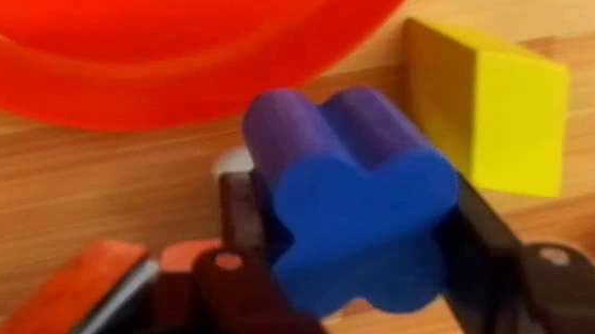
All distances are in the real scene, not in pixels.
How far is the point at [395, 213] from the point at [210, 158]? No need to be exact.
The point at [395, 213] and the point at [210, 158] sit about 10 cm from each other.

How far is the point at [140, 25] from the point at [12, 18]? No need to be exact.
The point at [140, 25] and the point at [12, 18] sit about 3 cm from each other.

How far is the point at [360, 105] from the point at [241, 289]? No need to be exact.
The point at [360, 105] and the point at [241, 289] sit about 7 cm from each other.

More than 16 cm between the camera and the point at [210, 158]? Return a boolean.
true

Which is at less depth: the point at [140, 25] or the point at [395, 213]?
Depth-wise, of the point at [140, 25] and the point at [395, 213], the nearer is the point at [395, 213].

Camera distance of the point at [241, 289]? No need to be exact.
The point at [241, 289] has a depth from the camera of 12 cm.

How much distance separates the camera from the point at [360, 105]? No need to be exact.
The z-distance from the camera to the point at [360, 105] is 17 cm.

Distance of the point at [408, 227] from the lens? No need to be exact.
From where the picture was taken, the point at [408, 227] is about 16 cm away.

